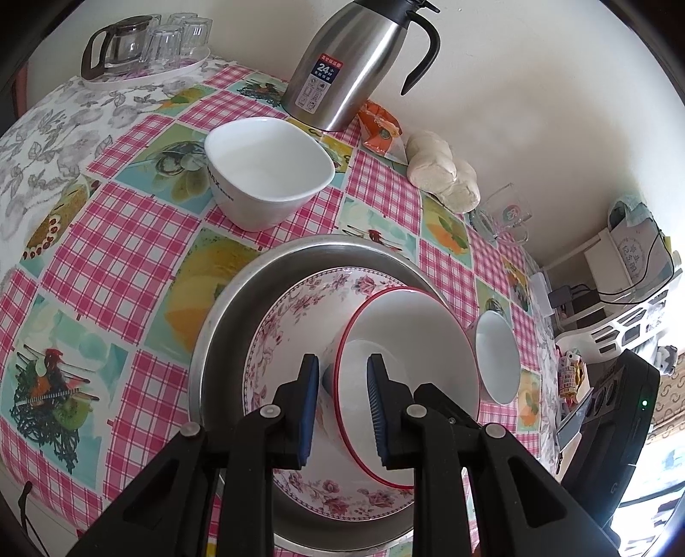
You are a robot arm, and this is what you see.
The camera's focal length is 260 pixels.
Query: What's the additional depth of the squarish white bowl at (269, 171) compared with the round metal tray at (223, 325)? [inches] Tell me briefly.
Result: By about 5.0 inches.
Query: What depth would a depth sensor at the camera report for the orange packet at (379, 128)? [inches] Tell me briefly.
Result: Maybe 14.1 inches.
Query: How far do you reckon the floral plate at (295, 316) is from the squarish white bowl at (269, 171)? [inches] Answer in a sentence.
Result: The distance is about 7.0 inches.
Query: What is the depth value of the floral plate at (295, 316)? [inches] Answer in a sentence.
Result: The camera is 6.8 inches from the floral plate at (295, 316).
Query: Is it the case that the point at (446, 409) is closer to the camera than the red-rimmed white bowl at (411, 368)?
Result: yes
Query: At what distance from the camera does the point at (498, 99) appear? [inches] Answer in a sentence.
Result: It's 13.8 inches away.
